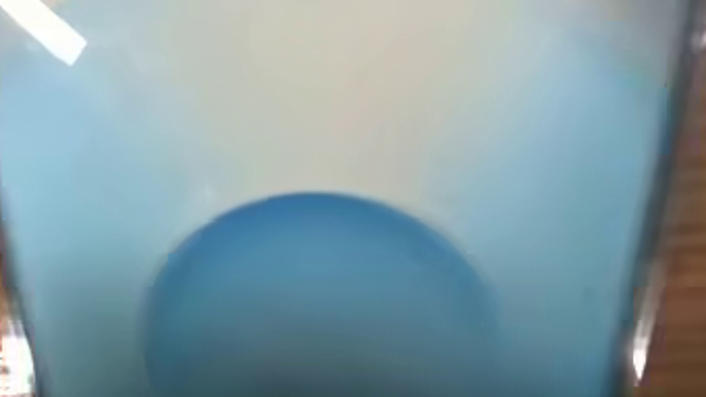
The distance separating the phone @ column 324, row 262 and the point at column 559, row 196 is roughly 0.025 metres.
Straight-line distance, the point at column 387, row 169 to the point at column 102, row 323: 0.036 metres.
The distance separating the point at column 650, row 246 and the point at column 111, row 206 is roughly 0.061 metres.
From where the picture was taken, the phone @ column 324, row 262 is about 0.072 metres away.
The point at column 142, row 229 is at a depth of 0.071 metres.
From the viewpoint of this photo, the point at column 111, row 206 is 0.070 metres away.
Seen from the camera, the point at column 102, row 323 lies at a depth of 0.074 metres.
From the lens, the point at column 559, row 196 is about 0.070 metres away.
